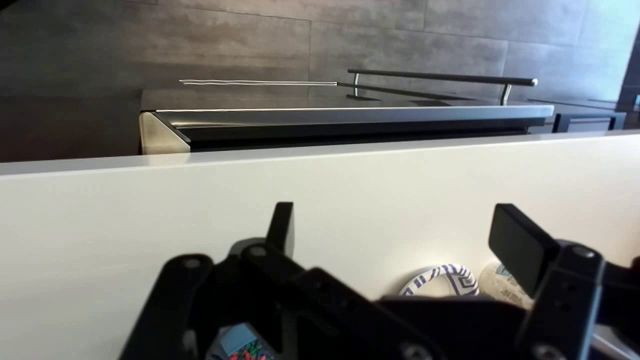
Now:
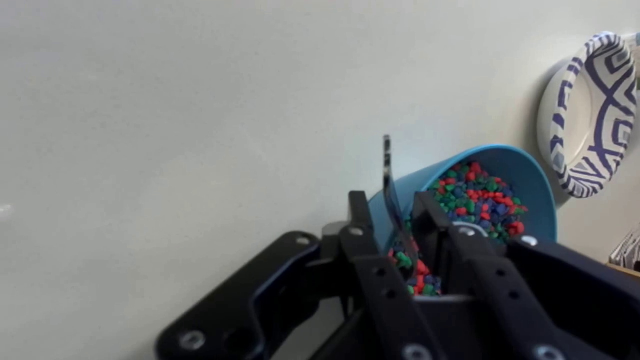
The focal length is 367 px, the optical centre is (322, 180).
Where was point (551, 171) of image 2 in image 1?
hidden
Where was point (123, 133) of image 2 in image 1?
[113, 248]
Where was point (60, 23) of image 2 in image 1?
[106, 196]
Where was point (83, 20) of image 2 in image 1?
[117, 197]
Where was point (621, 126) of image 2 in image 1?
hidden
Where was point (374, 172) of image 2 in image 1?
hidden
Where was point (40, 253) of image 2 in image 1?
[46, 293]
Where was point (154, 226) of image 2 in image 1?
[108, 295]
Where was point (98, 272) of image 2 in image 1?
[69, 310]
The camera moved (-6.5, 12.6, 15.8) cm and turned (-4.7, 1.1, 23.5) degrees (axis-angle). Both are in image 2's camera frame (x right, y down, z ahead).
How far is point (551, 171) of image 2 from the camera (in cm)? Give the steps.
Match in image 1: hidden, so can't triangulate
Depth by eye ~ 38.0 cm
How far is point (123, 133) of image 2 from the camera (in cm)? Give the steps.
Match in image 1: (113, 248)
Lens distortion: small
Corrected for the turn = (113, 248) rotated by (4.7, -1.1, -23.5) degrees = (146, 296)
Disparity in y = 296 - 133 = 163 px
Pixels from centre = 296 - 180 = 116 px
Depth = (focal length * move down - pixels from centre * move ahead) / disparity = (367 * 12.6 - 116 * 15.8) / 163 = (4624.2 - 1832.8) / 163 = 2791.4 / 163 = 17.1 cm
